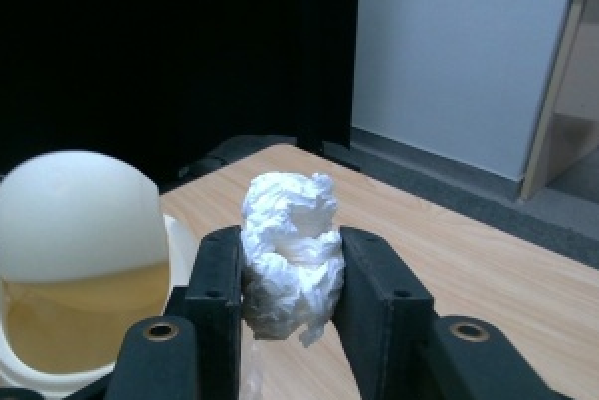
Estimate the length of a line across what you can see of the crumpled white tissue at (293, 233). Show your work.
True size ≈ 3.7 cm
Edges: (293, 174), (293, 333)
Apparent size = 333 - 174 = 159 px
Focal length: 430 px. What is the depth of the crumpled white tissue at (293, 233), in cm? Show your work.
Distance = focal length * true size / apparent size = 430 * 3.7 / 159 = 10.0 cm
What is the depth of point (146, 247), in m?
0.225
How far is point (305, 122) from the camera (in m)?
1.721
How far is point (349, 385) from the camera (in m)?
0.351
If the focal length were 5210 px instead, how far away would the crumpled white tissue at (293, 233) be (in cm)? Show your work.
Distance = focal length * true size / apparent size = 5210 * 3.7 / 159 = 121.2 cm
